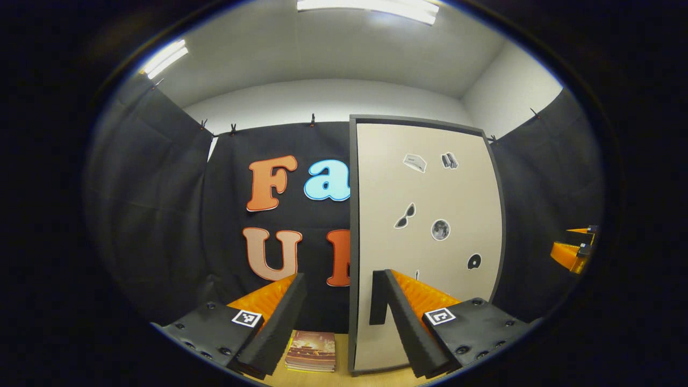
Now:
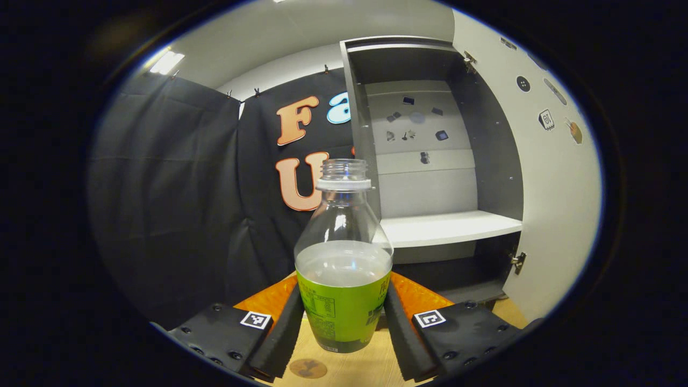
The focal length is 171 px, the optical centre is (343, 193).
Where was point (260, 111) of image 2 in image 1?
[232, 156]
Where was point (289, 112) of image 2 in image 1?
[263, 170]
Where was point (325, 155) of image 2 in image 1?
[299, 235]
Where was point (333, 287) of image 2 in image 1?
out of view
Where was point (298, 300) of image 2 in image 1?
on the gripper
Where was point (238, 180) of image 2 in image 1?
[202, 234]
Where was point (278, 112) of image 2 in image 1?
[251, 166]
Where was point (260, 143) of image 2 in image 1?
[227, 197]
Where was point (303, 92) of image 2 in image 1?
[283, 146]
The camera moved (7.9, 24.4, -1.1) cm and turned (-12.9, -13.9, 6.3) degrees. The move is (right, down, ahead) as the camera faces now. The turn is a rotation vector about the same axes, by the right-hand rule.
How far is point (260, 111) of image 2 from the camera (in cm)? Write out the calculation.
Match in image 1: (232, 156)
Lens distortion: too large to triangulate
Depth by eye ≈ 94.5 cm
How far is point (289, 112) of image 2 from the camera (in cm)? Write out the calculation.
Match in image 1: (263, 170)
Lens distortion: too large to triangulate
Depth by eye ≈ 87.1 cm
